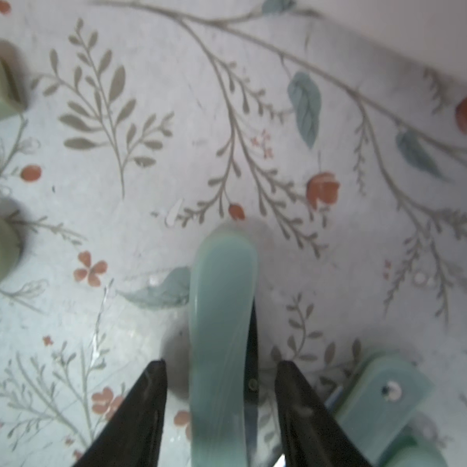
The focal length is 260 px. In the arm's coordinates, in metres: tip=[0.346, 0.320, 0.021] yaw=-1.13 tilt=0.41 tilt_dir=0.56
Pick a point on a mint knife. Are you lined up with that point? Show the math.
Mint knife: pixel (222, 291)
Going straight down, the gripper lands at: (222, 378)
Error right in the picture ≈ 0.000 m
Error up in the picture ≈ 0.031 m
Picture right, in the arm's axes = (cos(yaw), sin(yaw)) = (cos(-1.13), sin(-1.13)) = (0.427, -0.904)
Picture up, in the arm's axes = (-sin(yaw), cos(yaw)) = (0.904, 0.427)
Move = error right * picture right + error up * picture up = 0.000 * (0.427, -0.904) + 0.031 * (0.904, 0.427) = (0.028, 0.013) m
Target = tip + move = (0.346, 0.320) + (0.028, 0.013) = (0.374, 0.333) m
Distance to move = sqrt(0.028^2 + 0.013^2) = 0.031 m
Lined up (within 0.02 m)? 0.031 >= 0.02, so no
